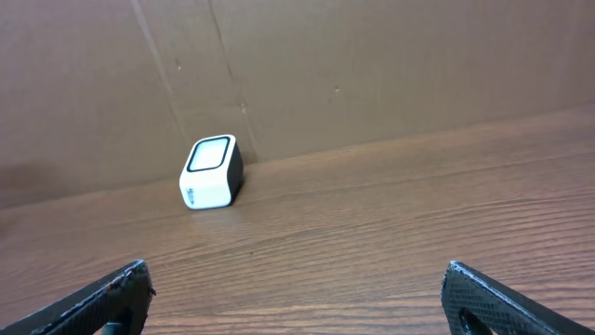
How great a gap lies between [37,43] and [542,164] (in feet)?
3.018

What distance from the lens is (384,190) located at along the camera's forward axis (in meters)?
0.456

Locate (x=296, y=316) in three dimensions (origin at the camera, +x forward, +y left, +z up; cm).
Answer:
(29.6, -0.1, -14.9)

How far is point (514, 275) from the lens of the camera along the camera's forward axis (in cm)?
28.2

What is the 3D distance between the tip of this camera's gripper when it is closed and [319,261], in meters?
0.274

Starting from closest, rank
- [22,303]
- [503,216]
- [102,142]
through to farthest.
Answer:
[503,216], [22,303], [102,142]

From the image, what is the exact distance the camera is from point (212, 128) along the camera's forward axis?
25.39 inches

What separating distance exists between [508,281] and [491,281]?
0.262 m

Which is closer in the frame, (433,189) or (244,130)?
(433,189)

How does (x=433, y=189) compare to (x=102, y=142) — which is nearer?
(x=433, y=189)

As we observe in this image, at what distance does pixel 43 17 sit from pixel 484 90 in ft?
2.798

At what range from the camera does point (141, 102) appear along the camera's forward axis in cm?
63.6

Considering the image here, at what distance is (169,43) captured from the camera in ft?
1.893

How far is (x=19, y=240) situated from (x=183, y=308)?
489 mm

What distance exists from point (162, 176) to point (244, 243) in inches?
15.12

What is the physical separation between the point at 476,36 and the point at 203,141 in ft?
1.733

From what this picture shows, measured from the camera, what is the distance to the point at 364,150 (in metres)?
0.597

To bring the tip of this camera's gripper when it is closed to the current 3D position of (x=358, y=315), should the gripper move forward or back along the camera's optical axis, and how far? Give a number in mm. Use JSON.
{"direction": "forward", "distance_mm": 187}

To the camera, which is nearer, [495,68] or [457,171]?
[457,171]

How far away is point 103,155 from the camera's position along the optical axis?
70.0 centimetres

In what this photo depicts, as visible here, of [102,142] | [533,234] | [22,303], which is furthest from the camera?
[102,142]

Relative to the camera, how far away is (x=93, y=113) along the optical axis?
2.154 ft

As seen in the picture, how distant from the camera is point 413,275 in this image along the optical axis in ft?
1.009

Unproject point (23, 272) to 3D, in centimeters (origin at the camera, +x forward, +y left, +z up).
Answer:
(48.2, 43.7, -17.1)

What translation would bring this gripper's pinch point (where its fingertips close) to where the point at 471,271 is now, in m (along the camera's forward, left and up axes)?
(-0.013, -0.049, 0.006)

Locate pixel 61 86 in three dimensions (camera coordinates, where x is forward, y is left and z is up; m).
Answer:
(0.637, 0.497, 0.171)

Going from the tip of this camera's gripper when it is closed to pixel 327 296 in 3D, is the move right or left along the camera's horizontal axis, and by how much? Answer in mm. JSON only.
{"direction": "right", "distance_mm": 34}
